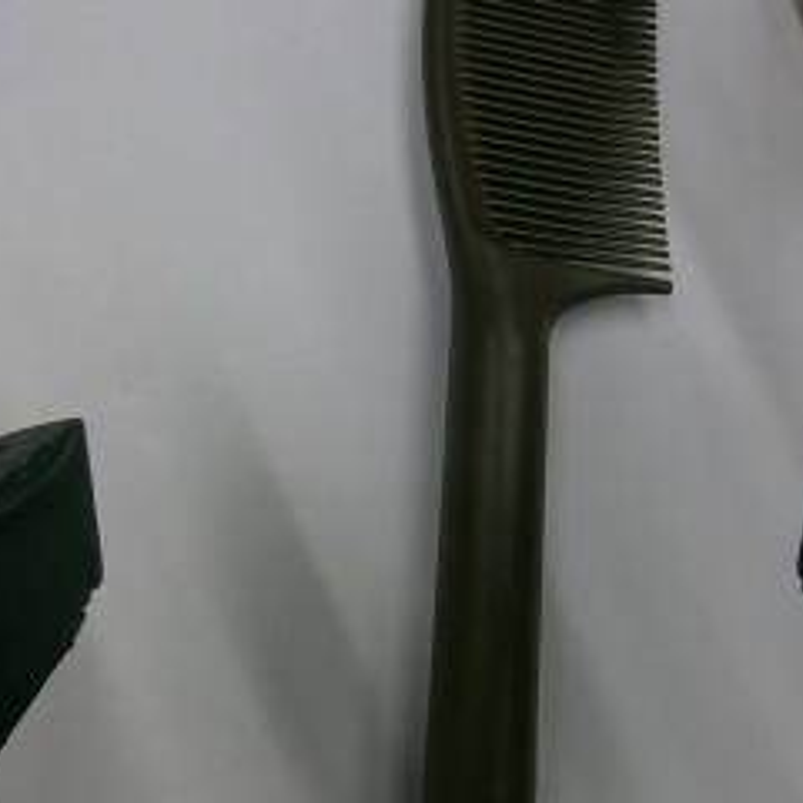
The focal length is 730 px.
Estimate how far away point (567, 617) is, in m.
0.140
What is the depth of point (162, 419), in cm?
13.7
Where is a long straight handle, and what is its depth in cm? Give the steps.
Location: (480, 771)
Endpoints: (439, 553), (540, 556)
Span in the image = √((540 - 439)² + (556 - 553)²) = 101 px
True span ≈ 1.7 cm
Distance = focal length × true span / span in the image = 730 × 1.7 / 101 = 12.3 cm
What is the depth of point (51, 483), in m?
0.076
